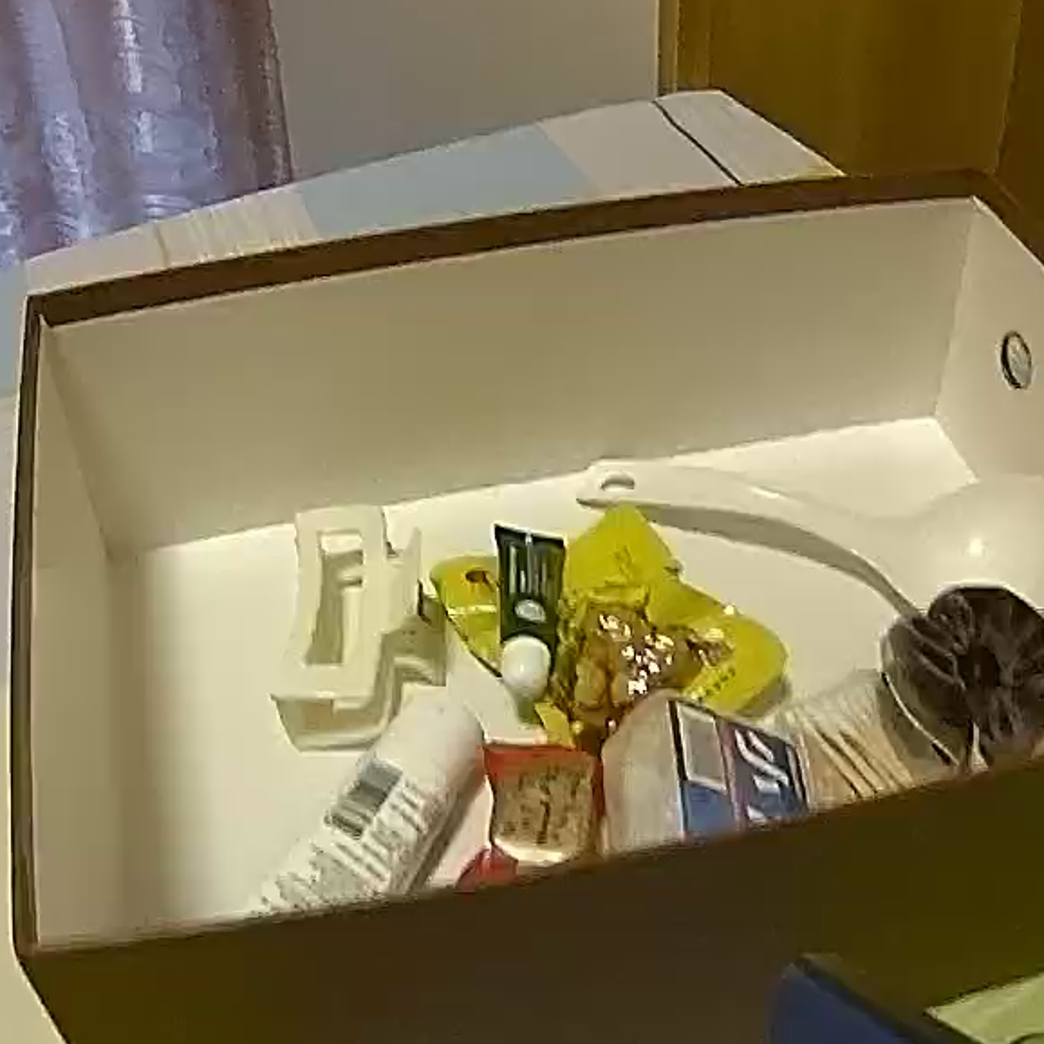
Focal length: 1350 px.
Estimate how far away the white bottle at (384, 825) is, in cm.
37.9
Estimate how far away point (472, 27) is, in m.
0.96
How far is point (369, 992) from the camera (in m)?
0.28
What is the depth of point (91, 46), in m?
1.41
